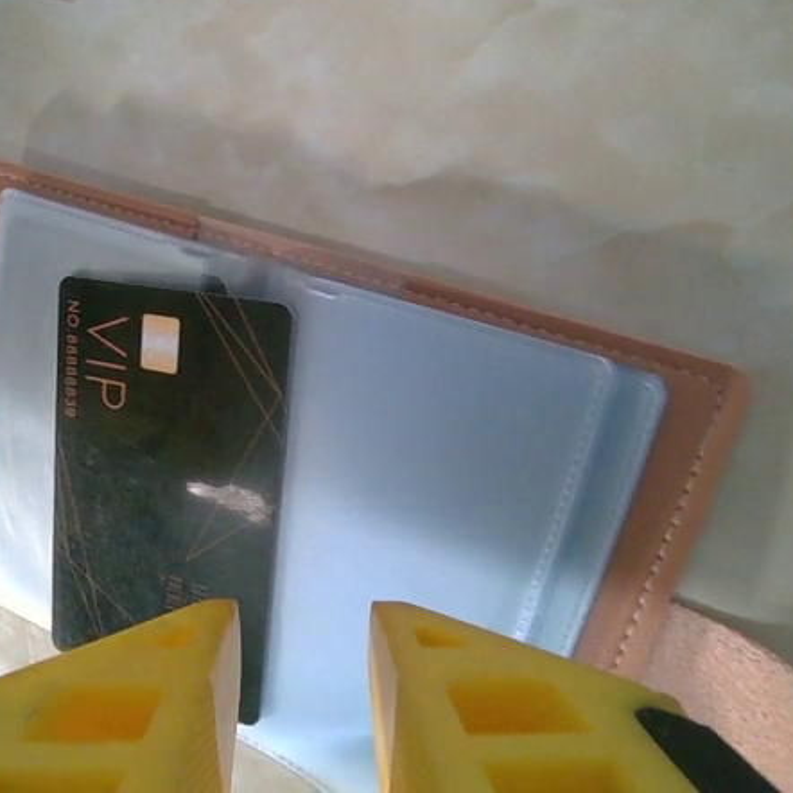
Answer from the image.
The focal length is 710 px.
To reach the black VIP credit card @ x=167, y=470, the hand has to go left.
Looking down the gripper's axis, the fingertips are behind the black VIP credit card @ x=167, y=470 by 50 mm.
